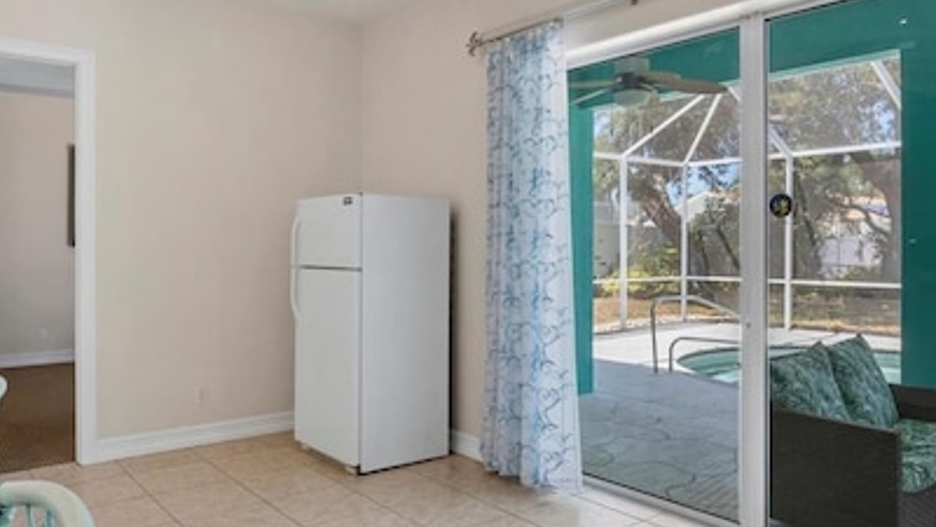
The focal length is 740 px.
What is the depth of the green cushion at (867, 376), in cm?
277.1
